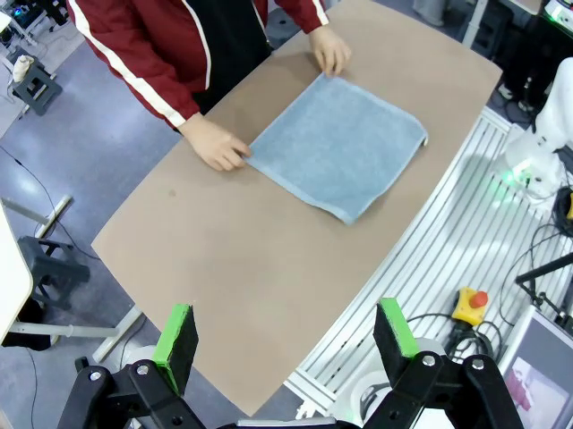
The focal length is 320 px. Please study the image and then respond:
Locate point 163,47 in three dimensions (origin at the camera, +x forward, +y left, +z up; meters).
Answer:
(0.679, 0.297, 0.423)

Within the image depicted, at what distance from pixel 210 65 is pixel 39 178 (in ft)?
6.997

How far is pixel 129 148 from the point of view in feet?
6.441

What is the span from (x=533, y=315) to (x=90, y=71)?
336.7 centimetres

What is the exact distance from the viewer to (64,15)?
2811 mm

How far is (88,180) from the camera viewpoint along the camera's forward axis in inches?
76.40

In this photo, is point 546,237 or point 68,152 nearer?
point 546,237

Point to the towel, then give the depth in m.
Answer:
(338, 146), 0.766 m

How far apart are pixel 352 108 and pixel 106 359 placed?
1.787 m

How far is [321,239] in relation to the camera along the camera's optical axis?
0.700m

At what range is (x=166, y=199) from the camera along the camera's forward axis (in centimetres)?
78.2

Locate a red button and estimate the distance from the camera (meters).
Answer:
[481,298], 0.644 meters

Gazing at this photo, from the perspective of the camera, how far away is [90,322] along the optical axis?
64.33 inches

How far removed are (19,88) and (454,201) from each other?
10.391ft

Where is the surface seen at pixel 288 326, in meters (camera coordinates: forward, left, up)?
(0.652, -0.008, -0.220)

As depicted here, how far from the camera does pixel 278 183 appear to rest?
0.755 m

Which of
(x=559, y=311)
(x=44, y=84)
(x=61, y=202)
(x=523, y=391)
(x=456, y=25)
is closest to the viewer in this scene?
(x=523, y=391)

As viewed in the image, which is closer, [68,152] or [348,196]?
[348,196]

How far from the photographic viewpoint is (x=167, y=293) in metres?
0.707
